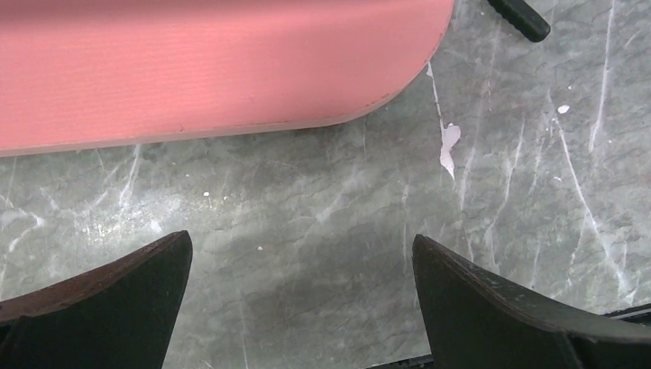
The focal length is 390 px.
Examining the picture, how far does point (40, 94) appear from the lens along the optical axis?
0.636 ft

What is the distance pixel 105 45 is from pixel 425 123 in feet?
0.609

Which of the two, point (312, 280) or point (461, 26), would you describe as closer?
point (312, 280)

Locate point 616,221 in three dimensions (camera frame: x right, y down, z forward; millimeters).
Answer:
(189, 24, 254)

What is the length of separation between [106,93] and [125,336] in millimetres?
145

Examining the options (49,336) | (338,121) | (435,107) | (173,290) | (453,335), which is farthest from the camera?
(435,107)

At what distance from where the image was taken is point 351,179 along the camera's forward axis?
23.7 centimetres

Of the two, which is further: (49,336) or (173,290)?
(173,290)

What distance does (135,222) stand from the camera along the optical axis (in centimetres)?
22.0

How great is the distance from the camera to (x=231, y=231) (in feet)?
0.741

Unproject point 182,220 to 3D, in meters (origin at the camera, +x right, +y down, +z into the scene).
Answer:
(-0.083, 0.021, 0.223)

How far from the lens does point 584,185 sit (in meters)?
0.255

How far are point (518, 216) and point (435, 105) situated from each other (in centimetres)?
8.8

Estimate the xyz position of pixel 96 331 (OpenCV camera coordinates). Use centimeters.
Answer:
(-5.1, 3.3, 8.4)

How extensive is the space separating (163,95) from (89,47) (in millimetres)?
46

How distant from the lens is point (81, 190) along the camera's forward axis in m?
0.219

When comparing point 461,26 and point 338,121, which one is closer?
point 338,121

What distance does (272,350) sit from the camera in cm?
22.1

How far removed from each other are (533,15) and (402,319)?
208 millimetres

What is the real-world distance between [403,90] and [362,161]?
0.174 feet

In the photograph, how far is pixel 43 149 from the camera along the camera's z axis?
0.636 ft

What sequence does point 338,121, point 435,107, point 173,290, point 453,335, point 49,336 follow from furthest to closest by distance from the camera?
1. point 435,107
2. point 338,121
3. point 173,290
4. point 453,335
5. point 49,336

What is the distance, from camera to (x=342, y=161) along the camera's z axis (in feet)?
0.780
